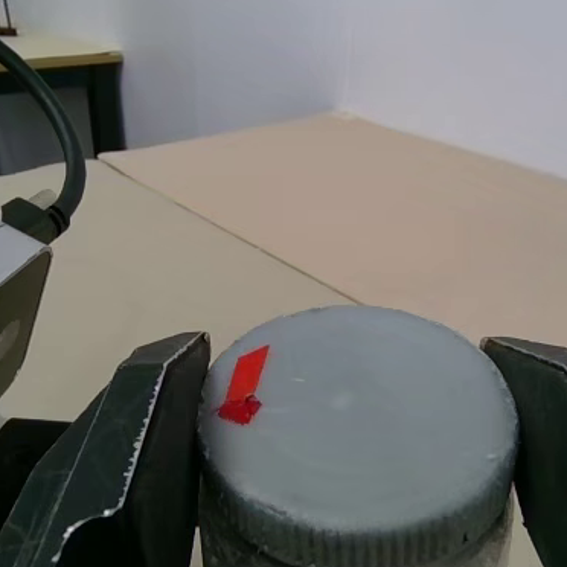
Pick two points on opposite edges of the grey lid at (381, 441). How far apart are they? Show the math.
Actual size ≈ 4.3 cm
Opposite edges: (200, 441), (515, 441)
Size in the image = 515 - 200 = 315 px
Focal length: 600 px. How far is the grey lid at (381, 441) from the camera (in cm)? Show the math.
Distance = focal length * actual size / size in the image = 600 * 4.3 / 315 = 8.2 cm
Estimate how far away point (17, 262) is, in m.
0.113
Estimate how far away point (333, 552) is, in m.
0.071
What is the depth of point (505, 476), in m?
0.079
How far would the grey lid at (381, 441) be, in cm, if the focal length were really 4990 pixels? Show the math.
Distance = focal length * actual size / size in the image = 4990 * 4.3 / 315 = 68.1 cm
